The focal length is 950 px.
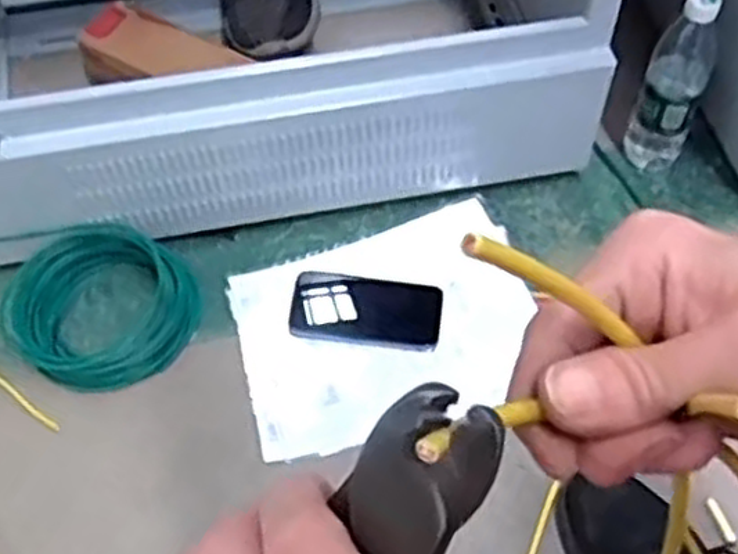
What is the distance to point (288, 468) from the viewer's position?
2.969 feet

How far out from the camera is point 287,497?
251mm

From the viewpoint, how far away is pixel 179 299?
0.99m

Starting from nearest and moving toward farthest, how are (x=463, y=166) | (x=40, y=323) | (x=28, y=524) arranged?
(x=28, y=524), (x=40, y=323), (x=463, y=166)

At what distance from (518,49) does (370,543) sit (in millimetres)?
789

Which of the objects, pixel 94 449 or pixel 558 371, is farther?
pixel 94 449

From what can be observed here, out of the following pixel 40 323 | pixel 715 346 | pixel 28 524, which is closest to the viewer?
pixel 715 346

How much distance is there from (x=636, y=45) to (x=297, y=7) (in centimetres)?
45.6

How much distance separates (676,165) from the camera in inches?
44.74

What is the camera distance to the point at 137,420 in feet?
3.04

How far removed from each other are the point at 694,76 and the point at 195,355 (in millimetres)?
609

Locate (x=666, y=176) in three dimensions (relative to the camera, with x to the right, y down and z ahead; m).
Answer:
(0.356, -0.119, 1.136)

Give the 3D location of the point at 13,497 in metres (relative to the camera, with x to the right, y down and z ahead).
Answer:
(-0.334, 0.208, 0.880)

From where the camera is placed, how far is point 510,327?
101.8cm

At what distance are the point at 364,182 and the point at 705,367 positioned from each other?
2.571 feet

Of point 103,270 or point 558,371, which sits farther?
point 103,270

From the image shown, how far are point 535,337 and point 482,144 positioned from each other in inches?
31.61

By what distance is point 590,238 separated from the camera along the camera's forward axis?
3.576ft

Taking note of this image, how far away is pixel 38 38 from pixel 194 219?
39.4cm

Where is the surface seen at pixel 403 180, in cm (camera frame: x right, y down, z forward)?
(3.8, -10.5, 104.4)

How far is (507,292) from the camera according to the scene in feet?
3.36

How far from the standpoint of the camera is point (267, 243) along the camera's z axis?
3.484ft

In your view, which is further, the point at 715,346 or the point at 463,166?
the point at 463,166
